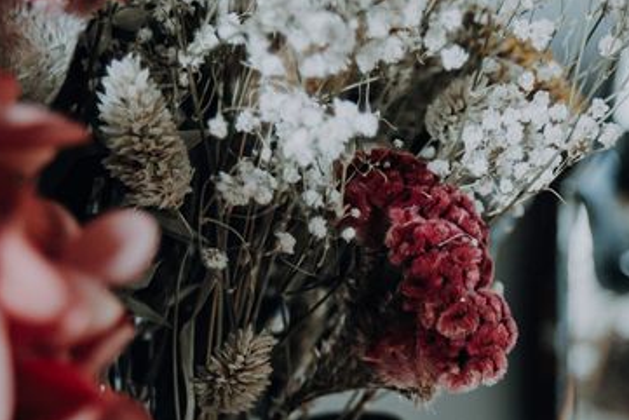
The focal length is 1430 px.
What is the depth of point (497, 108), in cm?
43.6
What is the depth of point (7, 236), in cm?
31.2
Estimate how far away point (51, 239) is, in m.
0.329
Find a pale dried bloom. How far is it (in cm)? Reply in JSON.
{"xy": [142, 138], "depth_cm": 38.5}
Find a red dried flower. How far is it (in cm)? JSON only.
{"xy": [431, 277], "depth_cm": 40.7}
